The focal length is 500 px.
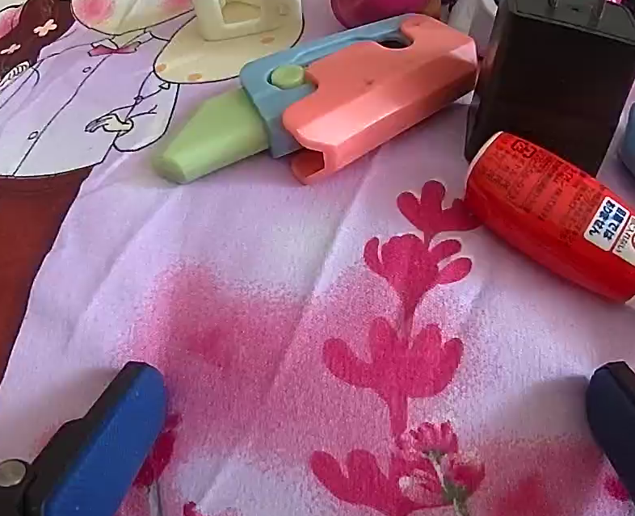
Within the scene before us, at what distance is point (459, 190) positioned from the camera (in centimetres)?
13.2

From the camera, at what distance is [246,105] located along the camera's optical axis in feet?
0.46

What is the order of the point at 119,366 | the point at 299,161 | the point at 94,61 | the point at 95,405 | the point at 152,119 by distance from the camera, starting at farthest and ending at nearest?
the point at 94,61 > the point at 152,119 > the point at 299,161 > the point at 119,366 > the point at 95,405

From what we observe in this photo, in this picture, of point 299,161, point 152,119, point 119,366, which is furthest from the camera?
point 152,119

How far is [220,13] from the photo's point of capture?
0.18m

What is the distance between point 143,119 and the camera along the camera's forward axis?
162mm

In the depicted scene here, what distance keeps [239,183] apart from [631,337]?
0.11 m

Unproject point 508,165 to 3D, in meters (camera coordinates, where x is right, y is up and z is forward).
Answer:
(0.047, 0.023, 0.114)

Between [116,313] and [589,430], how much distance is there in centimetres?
11.7

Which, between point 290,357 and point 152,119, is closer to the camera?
point 290,357

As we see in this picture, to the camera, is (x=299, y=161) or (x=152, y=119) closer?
(x=299, y=161)

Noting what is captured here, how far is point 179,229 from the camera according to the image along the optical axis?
13.3 cm

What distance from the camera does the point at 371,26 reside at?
155mm

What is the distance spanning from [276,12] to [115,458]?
172mm

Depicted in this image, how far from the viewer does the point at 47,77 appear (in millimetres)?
189

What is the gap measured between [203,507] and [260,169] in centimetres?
9.2

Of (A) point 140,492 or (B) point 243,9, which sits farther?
(B) point 243,9

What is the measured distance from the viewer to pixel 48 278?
5.05 inches

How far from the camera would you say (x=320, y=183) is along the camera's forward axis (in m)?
0.14

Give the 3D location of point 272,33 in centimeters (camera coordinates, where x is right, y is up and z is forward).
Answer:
(-2.0, 9.2, 18.9)

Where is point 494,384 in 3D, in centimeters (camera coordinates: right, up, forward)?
(3.8, -2.9, 10.2)

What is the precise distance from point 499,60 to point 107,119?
0.437ft
